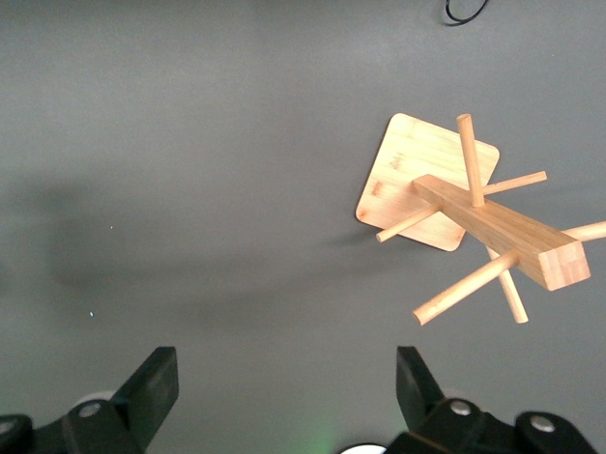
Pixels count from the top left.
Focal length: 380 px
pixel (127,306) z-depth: 61.6 centimetres
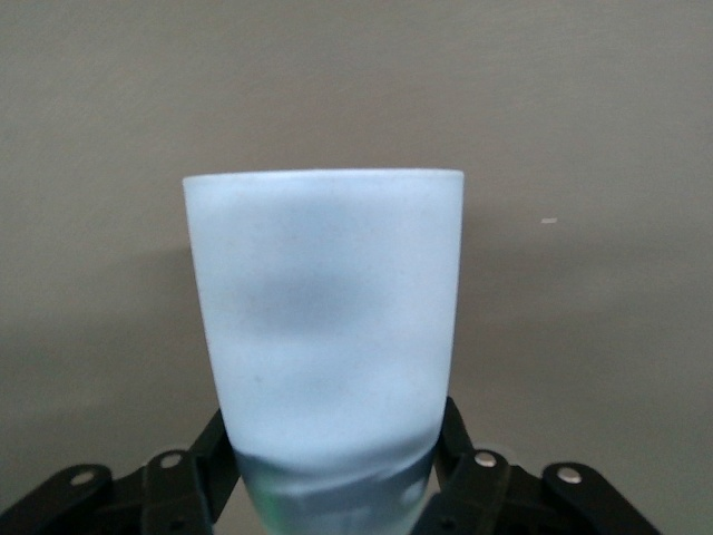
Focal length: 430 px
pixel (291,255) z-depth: 9.9 centimetres
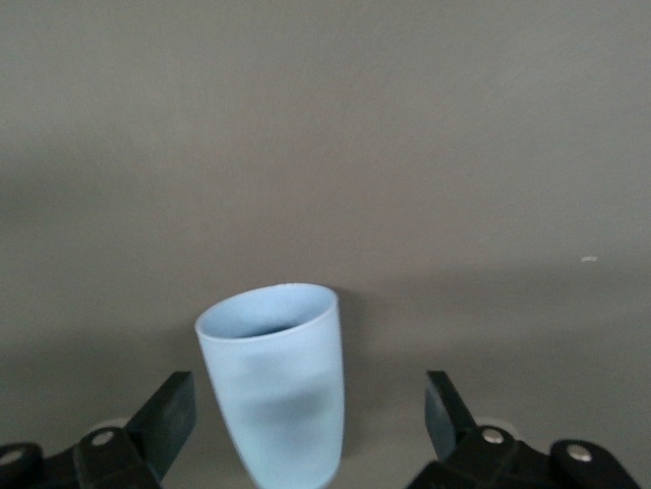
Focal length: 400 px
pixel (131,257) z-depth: 26.5 centimetres
